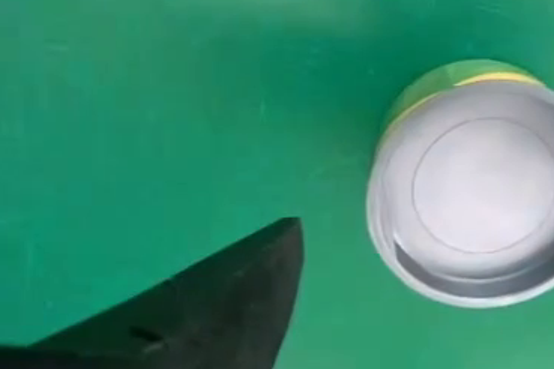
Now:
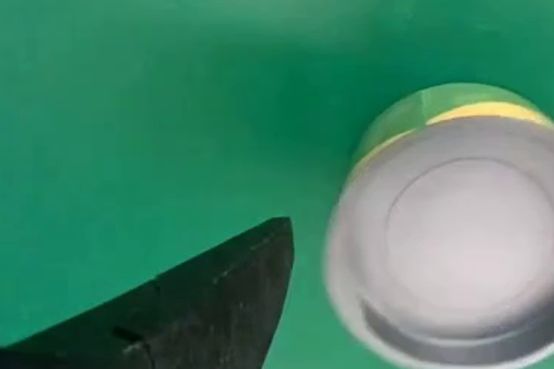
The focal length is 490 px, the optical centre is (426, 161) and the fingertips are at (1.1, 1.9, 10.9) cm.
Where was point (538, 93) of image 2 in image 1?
[543, 70]
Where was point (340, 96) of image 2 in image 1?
[371, 71]
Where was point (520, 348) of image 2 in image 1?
[523, 284]
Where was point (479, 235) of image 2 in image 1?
[493, 186]
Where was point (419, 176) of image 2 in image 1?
[443, 134]
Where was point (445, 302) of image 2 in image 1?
[462, 245]
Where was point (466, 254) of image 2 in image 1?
[481, 203]
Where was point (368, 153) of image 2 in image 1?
[400, 115]
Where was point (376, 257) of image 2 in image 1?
[407, 206]
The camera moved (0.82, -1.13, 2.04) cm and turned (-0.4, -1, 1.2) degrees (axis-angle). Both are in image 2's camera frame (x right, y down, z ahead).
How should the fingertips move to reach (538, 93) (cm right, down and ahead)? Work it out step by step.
In image 1: (543, 70)
Lens distortion: small
Corrected for the turn = (543, 70) rotated by (0.4, 1, -1.2) degrees = (550, 64)
Shift in y = 64 − 93 = -29 px
Pixels from centre = 64 − 161 = -97 px
Depth = (focal length × move down − pixels from centre × move ahead) ÷ shift = (490 × (-1.13) − (-97) × 2.04) ÷ (-29) = (-553.7 − (-197.88)) ÷ (-29) = -355.82 ÷ (-29) = 12.3 cm
Right of the camera = (x − centre x) × depth ÷ focal length = (538 − 426) × 12.3 ÷ 490 = 2.8 cm
Down from the camera = (y − centre y) × depth ÷ focal length = (93 − 161) × 12.3 ÷ 490 = -1.7 cm
From the fingertips = (right, down, depth) − fingertips = (2.8, -1.7, 12.3) − (1.1, 1.9, 10.9) = (1.7, -3.6, 1.4) cm
Between the fingers? no
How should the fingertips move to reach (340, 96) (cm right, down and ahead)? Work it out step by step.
In image 1: (371, 71)
Lens distortion: small
Corrected for the turn = (371, 71) rotated by (0.4, 1, -1.2) degrees = (378, 69)
Shift in x = 378 − 340 = 38 px
Pixels from centre = 378 − 426 = -48 px
Depth = (focal length × move right − pixels from centre × move ahead) ÷ shift = (490 × 0.82 − (-48) × 2.04) ÷ 38 = (401.8 − (-97.92)) ÷ 38 = 499.72 ÷ 38 = 13.2 cm
Right of the camera = (x − centre x) × depth ÷ focal length = (340 − 426) × 13.2 ÷ 490 = -2.3 cm
Down from the camera = (y − centre y) × depth ÷ focal length = (96 − 161) × 13.2 ÷ 490 = -1.8 cm
From the fingertips = (right, down, depth) − fingertips = (-2.3, -1.8, 13.2) − (1.1, 1.9, 10.9) = (-3.4, -3.7, 2.3) cm
Between the fingers? no
